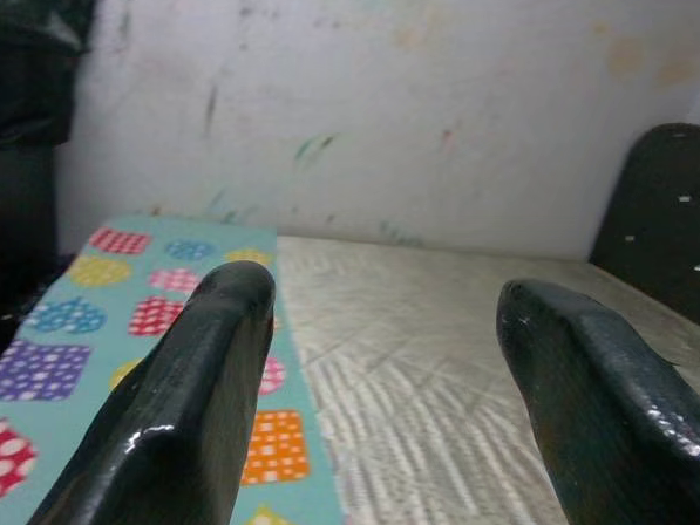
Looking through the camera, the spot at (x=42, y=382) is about 67cm away.
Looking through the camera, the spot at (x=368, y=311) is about 107cm away.
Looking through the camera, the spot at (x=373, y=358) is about 89cm away.
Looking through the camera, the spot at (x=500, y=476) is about 66cm away.
